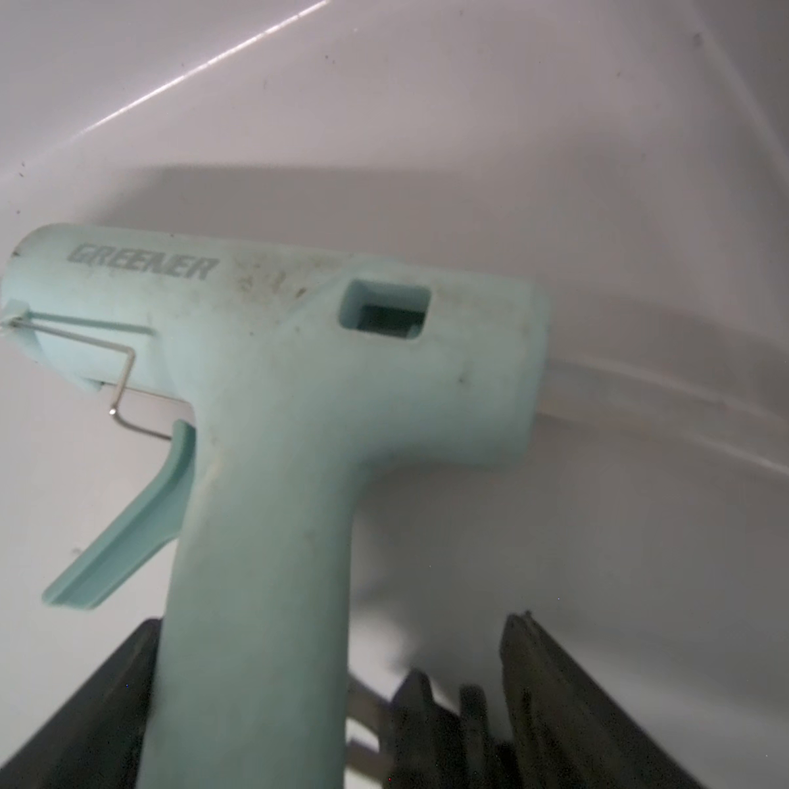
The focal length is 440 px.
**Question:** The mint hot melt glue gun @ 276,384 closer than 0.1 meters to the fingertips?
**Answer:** yes

